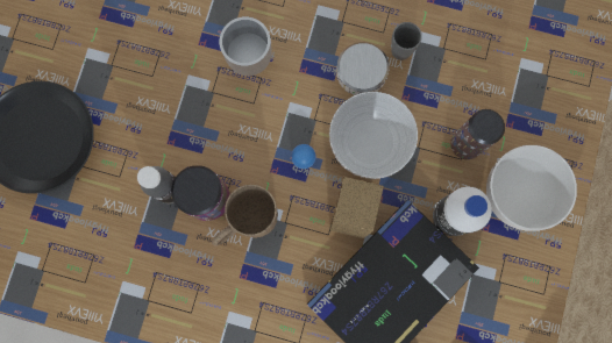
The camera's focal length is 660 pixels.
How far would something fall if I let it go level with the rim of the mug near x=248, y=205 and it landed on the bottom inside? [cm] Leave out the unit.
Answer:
8.7
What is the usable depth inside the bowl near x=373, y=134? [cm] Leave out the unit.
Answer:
5.6
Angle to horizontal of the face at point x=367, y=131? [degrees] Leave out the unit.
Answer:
0
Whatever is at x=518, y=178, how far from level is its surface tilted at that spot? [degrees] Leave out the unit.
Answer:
0
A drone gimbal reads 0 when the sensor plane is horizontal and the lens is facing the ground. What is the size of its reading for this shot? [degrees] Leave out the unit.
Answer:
9
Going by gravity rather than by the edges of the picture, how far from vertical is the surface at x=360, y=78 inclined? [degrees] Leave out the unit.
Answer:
90
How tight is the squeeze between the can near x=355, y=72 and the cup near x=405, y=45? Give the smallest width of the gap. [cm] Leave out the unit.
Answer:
1.4
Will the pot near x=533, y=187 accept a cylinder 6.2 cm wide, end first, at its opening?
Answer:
Yes
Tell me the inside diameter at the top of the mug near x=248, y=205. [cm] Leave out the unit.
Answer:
7.2
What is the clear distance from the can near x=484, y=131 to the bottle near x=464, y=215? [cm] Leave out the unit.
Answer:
6.1
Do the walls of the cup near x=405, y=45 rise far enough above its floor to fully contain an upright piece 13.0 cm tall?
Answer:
No
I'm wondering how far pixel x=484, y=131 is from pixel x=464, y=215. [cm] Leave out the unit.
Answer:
12.5
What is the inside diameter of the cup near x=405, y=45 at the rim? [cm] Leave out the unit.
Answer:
4.2
